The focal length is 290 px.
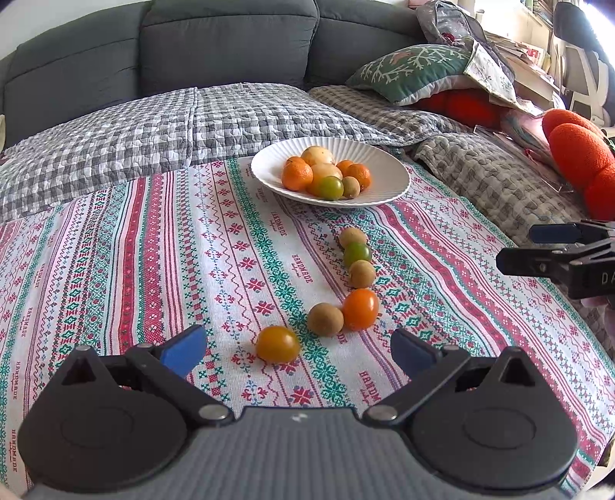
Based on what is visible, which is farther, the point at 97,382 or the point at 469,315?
the point at 469,315

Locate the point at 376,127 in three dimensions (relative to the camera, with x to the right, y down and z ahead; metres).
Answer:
(0.167, -0.292, 0.554)

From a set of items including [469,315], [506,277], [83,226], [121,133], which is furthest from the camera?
[121,133]

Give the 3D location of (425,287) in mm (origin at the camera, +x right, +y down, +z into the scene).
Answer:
(125, 23, 263)

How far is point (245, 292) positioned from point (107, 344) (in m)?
0.135

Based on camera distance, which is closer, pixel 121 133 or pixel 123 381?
pixel 123 381

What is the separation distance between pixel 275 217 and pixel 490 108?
0.636 m

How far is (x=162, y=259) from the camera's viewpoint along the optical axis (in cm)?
26.9

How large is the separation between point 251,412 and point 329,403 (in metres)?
0.141

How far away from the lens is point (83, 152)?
1.189 feet

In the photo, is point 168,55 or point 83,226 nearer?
point 83,226

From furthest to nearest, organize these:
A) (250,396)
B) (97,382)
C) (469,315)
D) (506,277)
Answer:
(506,277) > (469,315) > (250,396) > (97,382)

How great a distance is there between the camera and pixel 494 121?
1.759 ft

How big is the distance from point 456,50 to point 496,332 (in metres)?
0.707

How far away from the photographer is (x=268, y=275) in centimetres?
27.1

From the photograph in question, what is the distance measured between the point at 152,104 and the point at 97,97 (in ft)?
0.941

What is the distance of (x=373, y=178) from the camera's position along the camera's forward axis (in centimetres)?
38.4

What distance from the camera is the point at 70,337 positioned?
19.4cm

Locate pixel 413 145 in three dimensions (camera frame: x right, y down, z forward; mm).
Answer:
(223, -229, 491)

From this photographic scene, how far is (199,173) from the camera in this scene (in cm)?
40.3

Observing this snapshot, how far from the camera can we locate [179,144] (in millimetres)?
400

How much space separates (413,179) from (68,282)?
512 mm

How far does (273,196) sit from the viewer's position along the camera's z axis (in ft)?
1.228
